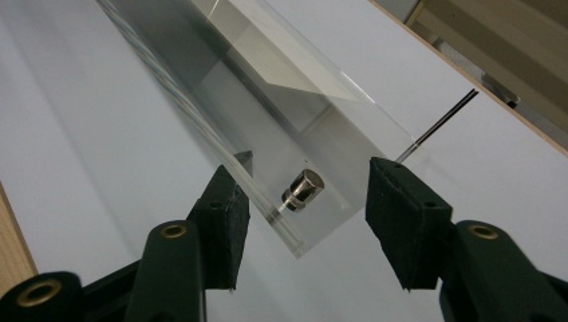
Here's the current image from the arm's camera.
### Guess how far the spot at (536, 110) is from the lens.
A) 252 cm
B) 118 cm
C) 55 cm
D) 540 cm
B

### How far off is the spot at (16, 231) from whoever took this picture?
A) 43 cm
B) 74 cm
C) 15 cm
D) 26 cm
C

### Camera distance of the spot at (66, 124)?
A) 18 cm
B) 12 cm
A

